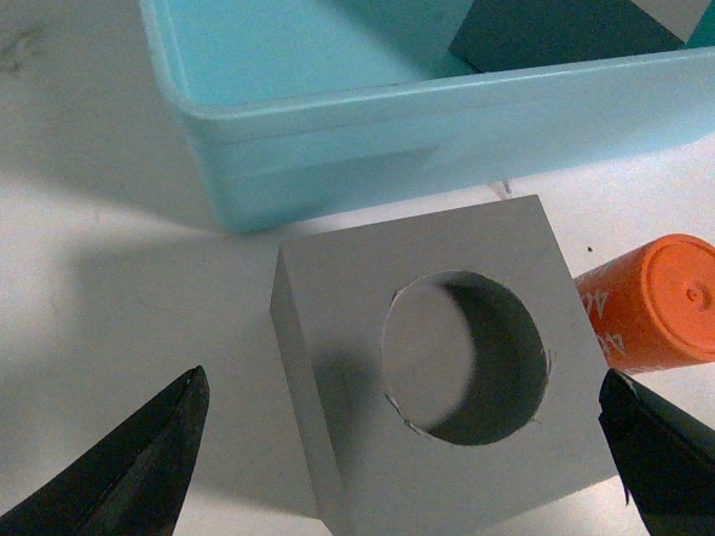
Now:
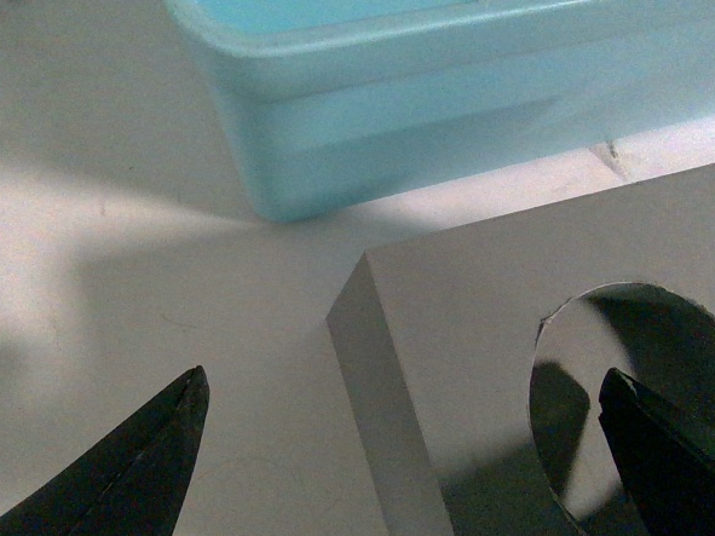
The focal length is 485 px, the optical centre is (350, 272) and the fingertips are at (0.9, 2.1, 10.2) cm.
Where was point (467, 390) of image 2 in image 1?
[341, 330]
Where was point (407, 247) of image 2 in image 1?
[310, 240]
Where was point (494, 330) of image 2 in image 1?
[362, 295]
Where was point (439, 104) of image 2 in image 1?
[350, 149]
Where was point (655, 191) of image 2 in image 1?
[483, 212]
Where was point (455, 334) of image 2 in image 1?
[336, 295]
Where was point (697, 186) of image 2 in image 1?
[513, 210]
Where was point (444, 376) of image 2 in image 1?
[326, 320]
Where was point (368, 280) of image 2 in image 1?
[281, 260]
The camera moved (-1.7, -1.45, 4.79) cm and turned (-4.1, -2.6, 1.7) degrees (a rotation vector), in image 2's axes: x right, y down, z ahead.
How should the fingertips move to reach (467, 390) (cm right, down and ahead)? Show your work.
Match in image 1: (341, 330)
Lens distortion: small
With the camera's turn undone = (341, 330) rotated by (4.1, 2.6, -1.7) degrees = (364, 295)
Shift in x = 364 - 467 = -103 px
Pixels from centre = 364 - 350 = 14 px
Depth = (focal length × move right - pixels from centre × move ahead) / shift = (485 × (-1.7) - 14 × 4.79) / (-103) = (-824.5 - 67.06) / (-103) = -891.56 / (-103) = 8.7 cm
Right of the camera = (x - centre x) × depth / focal length = (467 - 350) × 8.7 / 485 = 2.1 cm
Down from the camera = (y - centre y) × depth / focal length = (390 - 272) × 8.7 / 485 = 2.1 cm
Offset = (right, down, depth) - fingertips = (2.1, 2.1, 8.7) - (0.9, 2.1, 10.2) = (1.2, 0.0, -1.5) cm
Would closing now pinch that exact spot? yes
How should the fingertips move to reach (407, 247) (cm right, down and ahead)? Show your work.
Match in image 1: (310, 240)
Lens distortion: small
With the camera's turn undone = (310, 240) rotated by (4.1, 2.6, -1.7) degrees = (330, 206)
Shift in x = 330 - 407 = -77 px
Pixels from centre = 330 - 350 = -20 px
Depth = (focal length × move right - pixels from centre × move ahead) / shift = (485 × (-1.7) - (-20) × 4.79) / (-77) = (-824.5 - (-95.8)) / (-77) = -728.7 / (-77) = 9.5 cm
Right of the camera = (x - centre x) × depth / focal length = (407 - 350) × 9.5 / 485 = 1.1 cm
Down from the camera = (y - centre y) × depth / focal length = (247 - 272) × 9.5 / 485 = -0.5 cm
Offset = (right, down, depth) - fingertips = (1.1, -0.5, 9.5) - (0.9, 2.1, 10.2) = (0.2, -2.6, -0.7) cm
Would closing now pinch that exact spot? no
